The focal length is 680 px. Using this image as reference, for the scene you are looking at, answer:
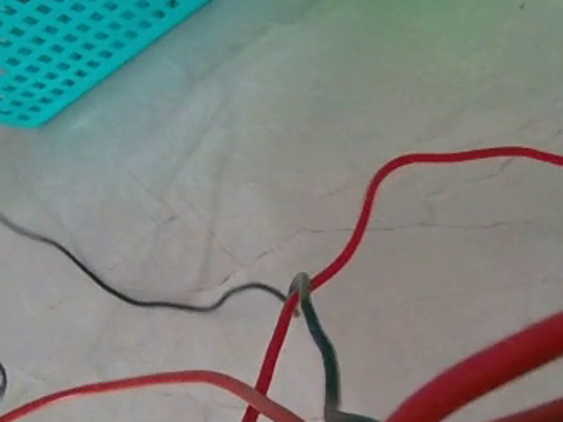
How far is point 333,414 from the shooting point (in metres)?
0.256

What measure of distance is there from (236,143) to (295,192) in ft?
0.162

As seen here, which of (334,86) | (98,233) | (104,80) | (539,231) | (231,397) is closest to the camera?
(539,231)

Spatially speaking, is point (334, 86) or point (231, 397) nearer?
point (231, 397)

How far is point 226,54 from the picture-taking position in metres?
0.373

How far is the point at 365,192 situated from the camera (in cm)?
29.1

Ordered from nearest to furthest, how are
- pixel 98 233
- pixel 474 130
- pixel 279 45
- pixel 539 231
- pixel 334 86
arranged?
pixel 539 231, pixel 474 130, pixel 334 86, pixel 279 45, pixel 98 233

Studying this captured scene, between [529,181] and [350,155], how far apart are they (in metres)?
0.081

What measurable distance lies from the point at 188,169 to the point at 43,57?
0.355 feet

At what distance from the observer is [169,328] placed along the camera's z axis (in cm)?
32.9

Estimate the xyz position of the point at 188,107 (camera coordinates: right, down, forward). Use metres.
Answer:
(-0.051, -0.056, 0.376)

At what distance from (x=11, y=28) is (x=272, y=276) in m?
0.186

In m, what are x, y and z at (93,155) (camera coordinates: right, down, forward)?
(-0.112, -0.033, 0.411)

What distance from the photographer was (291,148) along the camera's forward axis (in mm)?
323

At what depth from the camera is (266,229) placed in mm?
316

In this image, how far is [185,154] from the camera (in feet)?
1.196

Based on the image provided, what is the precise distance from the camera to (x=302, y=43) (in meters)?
0.343

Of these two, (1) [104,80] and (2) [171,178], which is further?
(1) [104,80]

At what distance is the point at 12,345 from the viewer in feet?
1.292

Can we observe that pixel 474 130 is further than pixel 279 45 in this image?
No

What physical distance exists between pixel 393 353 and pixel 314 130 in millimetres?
115

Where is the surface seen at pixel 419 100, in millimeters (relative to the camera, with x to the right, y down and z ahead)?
(59, -47, 292)

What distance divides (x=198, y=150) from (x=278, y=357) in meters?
0.125
